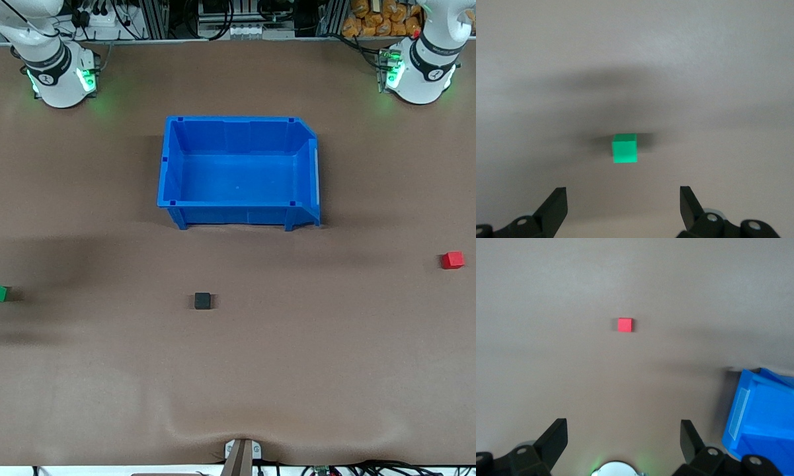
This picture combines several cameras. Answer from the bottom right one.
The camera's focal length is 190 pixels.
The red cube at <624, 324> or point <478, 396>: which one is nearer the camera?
That would be the red cube at <624, 324>.
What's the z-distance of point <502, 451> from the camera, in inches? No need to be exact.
Its depth is about 26 in.
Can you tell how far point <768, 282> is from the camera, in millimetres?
Looks like 468 mm.
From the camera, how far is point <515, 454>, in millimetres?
Roughly 102 mm from the viewpoint.
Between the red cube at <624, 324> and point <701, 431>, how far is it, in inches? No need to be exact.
The distance is about 16 in.
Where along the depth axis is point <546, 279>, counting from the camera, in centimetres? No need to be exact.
Its depth is about 50 cm.
